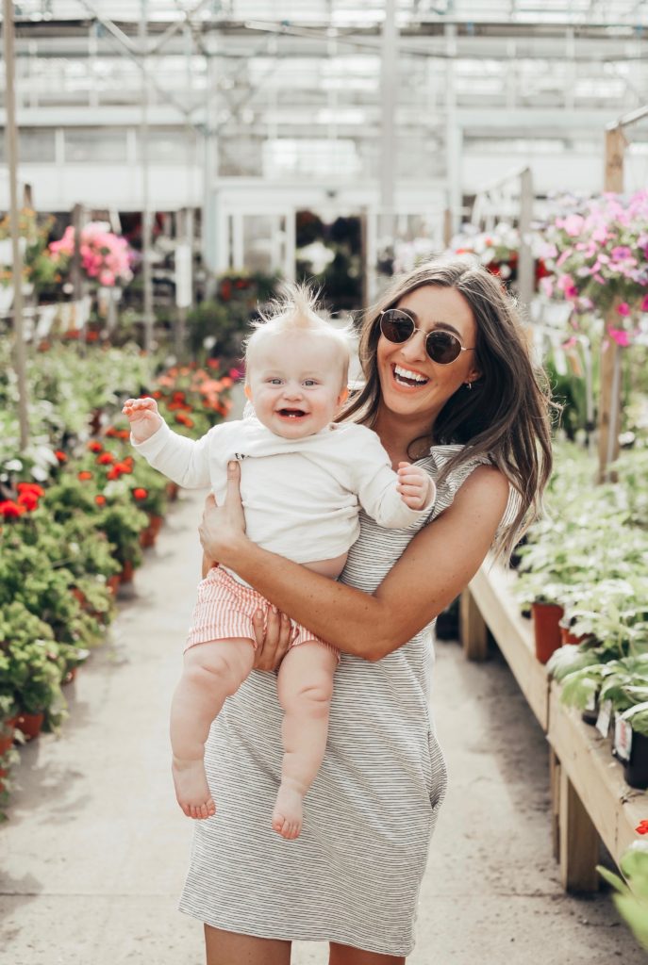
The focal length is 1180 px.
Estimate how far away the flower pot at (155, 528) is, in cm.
643.4
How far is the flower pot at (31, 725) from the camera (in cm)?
371.7
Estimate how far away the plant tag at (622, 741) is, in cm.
231.4
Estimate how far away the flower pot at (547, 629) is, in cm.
313.9
